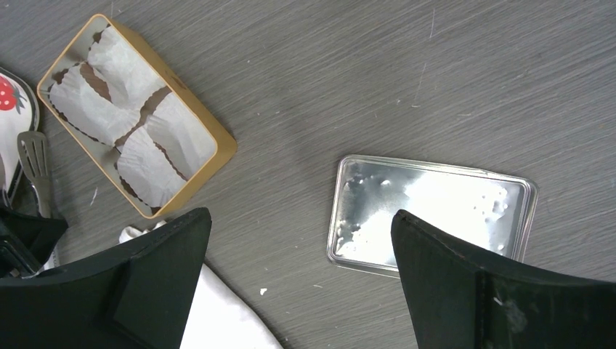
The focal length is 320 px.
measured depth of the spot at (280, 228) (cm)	35
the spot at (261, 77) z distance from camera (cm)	34
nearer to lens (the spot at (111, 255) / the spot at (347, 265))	spot at (111, 255)
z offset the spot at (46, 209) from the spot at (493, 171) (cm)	9
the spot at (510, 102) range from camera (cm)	30
